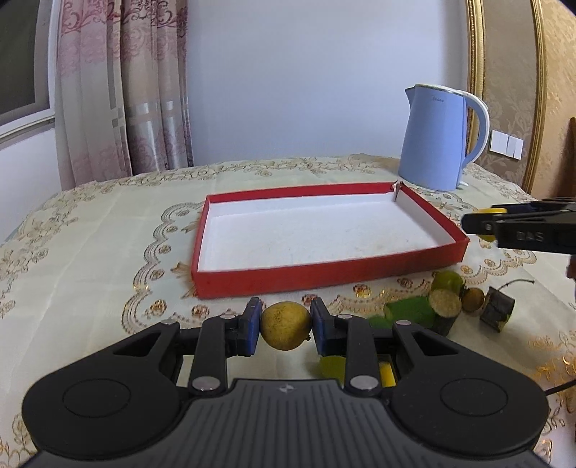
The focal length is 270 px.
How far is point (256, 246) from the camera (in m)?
0.33
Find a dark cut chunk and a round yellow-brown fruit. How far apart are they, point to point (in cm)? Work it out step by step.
Dark cut chunk: at (499, 310), depth: about 19.2 cm
Round yellow-brown fruit: at (284, 333), depth: about 12.4 cm
Difference in the image plane: about 20.7 cm
Depth difference = 19.2 - 12.4 = 6.8 cm
Distance = sqrt(difference in the image plane^2 + depth difference^2) = sqrt(20.7^2 + 6.8^2) = 21.8 cm
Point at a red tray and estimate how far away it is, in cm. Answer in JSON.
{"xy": [324, 277], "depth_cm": 25.4}
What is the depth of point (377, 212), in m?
0.40
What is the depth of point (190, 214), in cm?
40.6
